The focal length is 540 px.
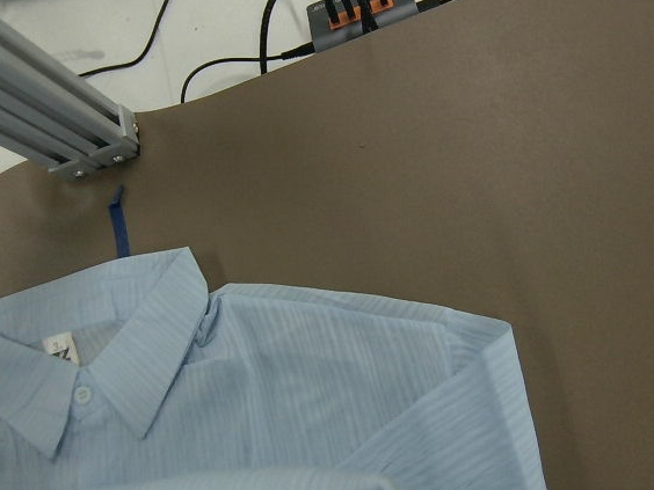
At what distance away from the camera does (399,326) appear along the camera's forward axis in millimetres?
321

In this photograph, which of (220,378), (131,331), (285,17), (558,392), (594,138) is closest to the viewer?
(558,392)

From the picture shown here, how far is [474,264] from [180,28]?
1.321 ft

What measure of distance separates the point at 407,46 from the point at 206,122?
0.496ft

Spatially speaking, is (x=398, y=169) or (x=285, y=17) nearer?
(x=398, y=169)

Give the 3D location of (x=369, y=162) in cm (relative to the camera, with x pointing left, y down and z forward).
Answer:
(-2.8, -5.4, 35.2)

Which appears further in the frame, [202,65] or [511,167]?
[202,65]

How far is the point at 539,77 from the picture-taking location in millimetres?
333

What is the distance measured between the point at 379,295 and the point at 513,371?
0.09 m

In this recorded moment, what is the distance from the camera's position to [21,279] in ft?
1.32

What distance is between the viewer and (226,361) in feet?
1.13

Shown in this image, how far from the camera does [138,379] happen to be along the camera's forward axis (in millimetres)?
359

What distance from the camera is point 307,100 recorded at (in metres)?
0.37

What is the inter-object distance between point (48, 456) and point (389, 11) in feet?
1.38

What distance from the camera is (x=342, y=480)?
172mm

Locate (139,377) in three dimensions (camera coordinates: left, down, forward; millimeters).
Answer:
(123, 87, 359)

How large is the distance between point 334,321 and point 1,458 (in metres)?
0.25

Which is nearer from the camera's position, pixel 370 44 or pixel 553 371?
pixel 553 371

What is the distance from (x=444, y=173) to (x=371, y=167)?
0.05m

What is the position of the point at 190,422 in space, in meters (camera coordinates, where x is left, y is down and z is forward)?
(0.086, 0.113, 0.344)

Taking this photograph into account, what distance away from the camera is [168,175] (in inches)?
15.31

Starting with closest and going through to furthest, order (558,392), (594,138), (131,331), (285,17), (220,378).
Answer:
(558,392) → (594,138) → (220,378) → (131,331) → (285,17)

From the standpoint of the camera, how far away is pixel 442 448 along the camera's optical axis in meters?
0.30
